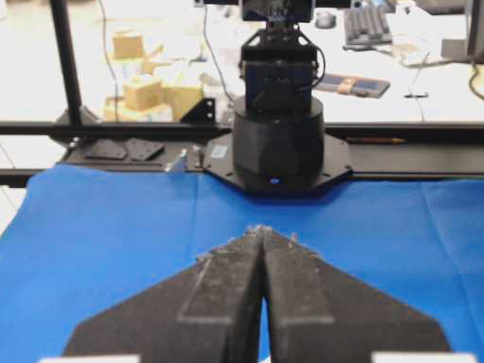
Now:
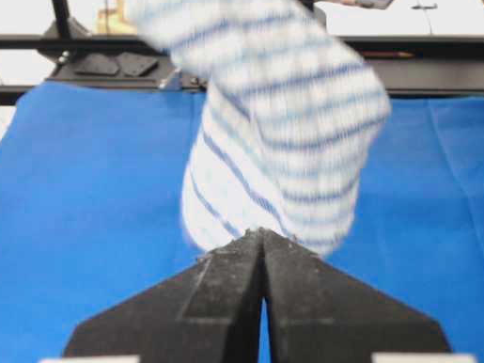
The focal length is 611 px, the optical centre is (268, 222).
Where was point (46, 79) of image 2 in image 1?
[56, 163]
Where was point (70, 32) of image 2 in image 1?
[82, 119]
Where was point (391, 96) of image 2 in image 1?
[385, 179]
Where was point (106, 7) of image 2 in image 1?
[116, 96]
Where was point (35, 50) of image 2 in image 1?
[47, 136]
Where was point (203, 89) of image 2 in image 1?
[207, 172]
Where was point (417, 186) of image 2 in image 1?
[412, 264]
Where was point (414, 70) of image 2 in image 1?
[408, 154]
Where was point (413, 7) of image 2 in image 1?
[405, 96]
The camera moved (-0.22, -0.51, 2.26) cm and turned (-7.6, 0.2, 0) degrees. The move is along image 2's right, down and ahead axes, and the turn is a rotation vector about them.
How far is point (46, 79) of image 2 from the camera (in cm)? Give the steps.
In image 1: (56, 163)
Lens distortion: small
With the camera's turn undone = (56, 163) rotated by (7.6, -0.2, 0) degrees = (49, 80)
Shift in x = 49 - 46 = 3 px, too small to triangulate
Estimated depth ~ 85.7 cm
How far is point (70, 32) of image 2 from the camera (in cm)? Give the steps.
In image 1: (82, 119)
Lens distortion: small
With the camera's turn undone = (82, 119) rotated by (7.6, -0.2, 0) degrees = (74, 33)
Shift in x = 74 - 70 = 4 px, too small to triangulate
Estimated depth ~ 92.5 cm
